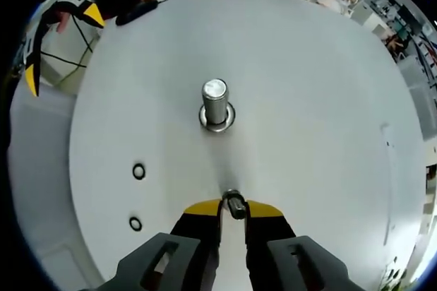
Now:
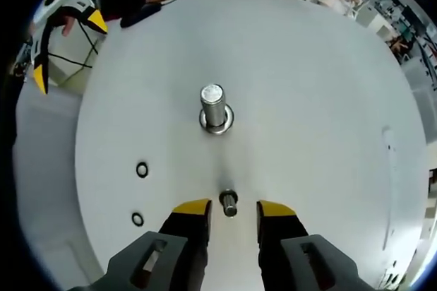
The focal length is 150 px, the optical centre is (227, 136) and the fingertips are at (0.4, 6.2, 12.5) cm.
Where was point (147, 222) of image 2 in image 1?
[145, 227]
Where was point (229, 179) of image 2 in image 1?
[231, 179]
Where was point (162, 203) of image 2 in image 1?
[160, 207]
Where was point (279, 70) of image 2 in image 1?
[280, 67]
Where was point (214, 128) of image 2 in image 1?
[215, 126]
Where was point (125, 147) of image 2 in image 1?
[120, 147]
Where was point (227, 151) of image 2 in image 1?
[228, 150]
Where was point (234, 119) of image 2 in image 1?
[235, 116]
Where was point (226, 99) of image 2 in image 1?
[229, 96]
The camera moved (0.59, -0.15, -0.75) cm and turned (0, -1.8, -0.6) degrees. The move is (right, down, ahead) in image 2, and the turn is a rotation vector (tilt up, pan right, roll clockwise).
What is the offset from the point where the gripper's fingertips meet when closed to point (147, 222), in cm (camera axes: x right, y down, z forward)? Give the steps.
In image 1: (145, 227)
Lens distortion: too large to triangulate
Depth by eye ~ 13.9 cm
Right of the camera ~ -9.5 cm
Down from the camera ~ 10.2 cm
Offset = (right, down, depth) - fingertips = (-9.5, 10.2, 13.9) - (0.4, 6.2, 12.5) = (-9.9, 4.0, 1.4) cm
Between the fingers? no
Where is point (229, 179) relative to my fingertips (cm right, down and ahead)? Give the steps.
In image 1: (231, 179)
Lens distortion: small
With the camera's turn undone = (231, 179) rotated by (0, 1.8, 0.6) degrees = (235, 179)
Shift in x = 235 - 229 = 6 px, too small to triangulate
Depth by eye ~ 15.6 cm
Right of the camera = (x - centre x) * depth / focal length = (229 - 227) * 15.6 / 150 = 0.2 cm
Down from the camera = (y - centre y) * depth / focal length = (179 - 136) * 15.6 / 150 = 4.5 cm
Offset = (right, down, depth) - fingertips = (0.2, 4.5, 15.6) - (0.4, 6.2, 12.5) = (-0.2, -1.7, 3.1) cm
Between the fingers? no
